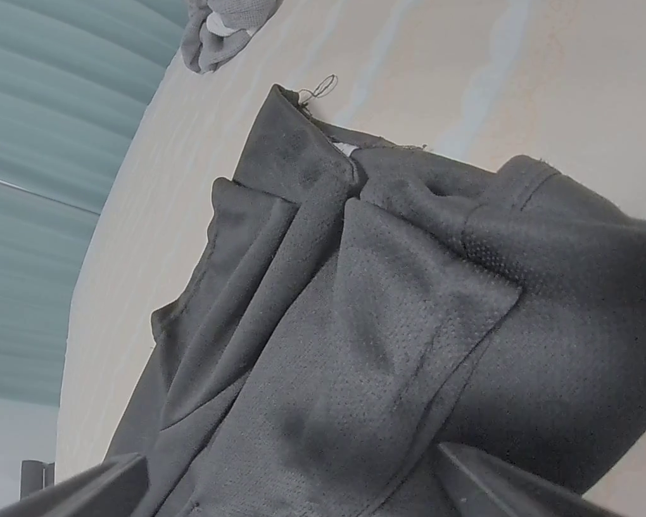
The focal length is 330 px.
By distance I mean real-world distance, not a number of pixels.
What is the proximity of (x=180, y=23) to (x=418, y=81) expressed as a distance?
1675mm

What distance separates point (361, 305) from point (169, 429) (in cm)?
17.1

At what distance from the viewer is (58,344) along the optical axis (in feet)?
5.642

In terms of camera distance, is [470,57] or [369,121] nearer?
[470,57]

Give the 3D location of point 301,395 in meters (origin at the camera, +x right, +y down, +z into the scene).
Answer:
(-0.007, 0.049, 0.112)

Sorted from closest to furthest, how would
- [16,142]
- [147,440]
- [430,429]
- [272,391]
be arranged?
[430,429]
[272,391]
[147,440]
[16,142]

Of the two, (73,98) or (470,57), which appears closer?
(470,57)

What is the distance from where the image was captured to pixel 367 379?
0.089 metres

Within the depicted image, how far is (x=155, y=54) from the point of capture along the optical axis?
1.286 meters

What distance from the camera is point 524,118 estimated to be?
0.102m

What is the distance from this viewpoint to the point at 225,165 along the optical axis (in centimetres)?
26.5

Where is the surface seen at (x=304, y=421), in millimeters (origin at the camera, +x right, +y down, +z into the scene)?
(-6, 57, 106)

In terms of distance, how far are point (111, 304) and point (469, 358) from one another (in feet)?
1.872

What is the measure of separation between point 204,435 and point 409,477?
0.129 metres

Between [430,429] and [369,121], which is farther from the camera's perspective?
[369,121]

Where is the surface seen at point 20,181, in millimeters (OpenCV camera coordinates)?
(-1477, -429, 1211)

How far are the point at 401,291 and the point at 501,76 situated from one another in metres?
0.096

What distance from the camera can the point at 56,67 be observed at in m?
1.083

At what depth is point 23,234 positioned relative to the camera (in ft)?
4.342

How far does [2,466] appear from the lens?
1.228 meters

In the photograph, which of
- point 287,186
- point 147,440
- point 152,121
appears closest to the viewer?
point 287,186

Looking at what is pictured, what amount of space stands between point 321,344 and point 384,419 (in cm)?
3.8

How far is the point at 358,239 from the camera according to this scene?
0.101 meters
